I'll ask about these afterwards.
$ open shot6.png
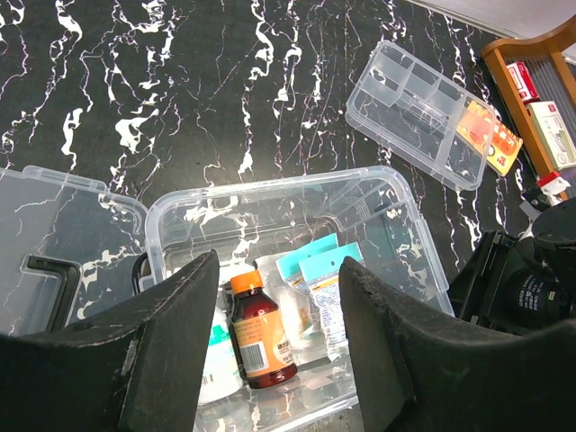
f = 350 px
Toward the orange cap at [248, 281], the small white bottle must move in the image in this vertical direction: up.
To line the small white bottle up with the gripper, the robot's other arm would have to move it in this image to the right.
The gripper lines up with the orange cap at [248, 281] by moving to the left.
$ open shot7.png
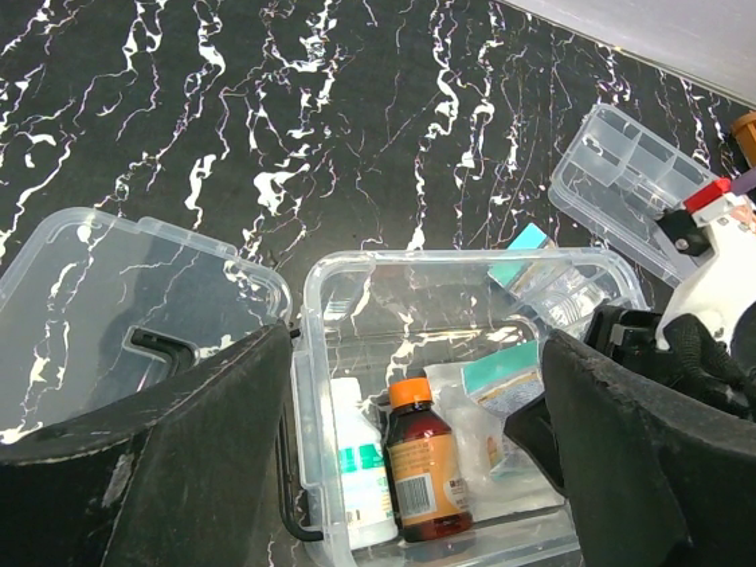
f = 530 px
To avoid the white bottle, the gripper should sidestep right.
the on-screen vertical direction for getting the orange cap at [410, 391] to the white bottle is down
